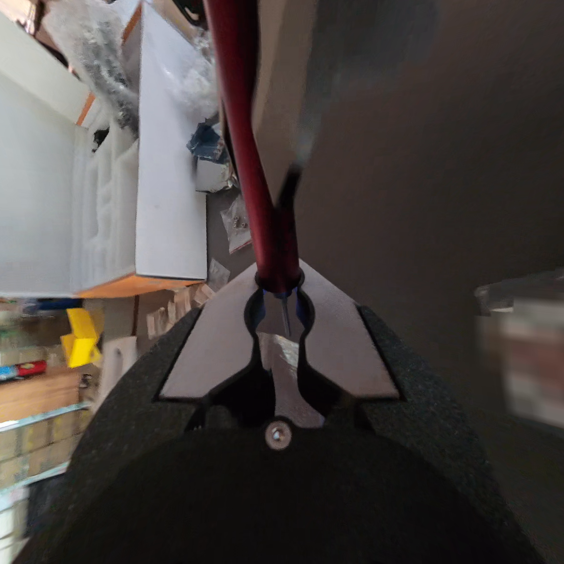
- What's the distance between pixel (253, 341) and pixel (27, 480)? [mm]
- 4969 millimetres.
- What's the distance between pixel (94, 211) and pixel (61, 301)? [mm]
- 4066 millimetres.
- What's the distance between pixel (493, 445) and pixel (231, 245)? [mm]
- 267 millimetres.
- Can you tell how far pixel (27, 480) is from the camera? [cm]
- 297.5 centimetres.
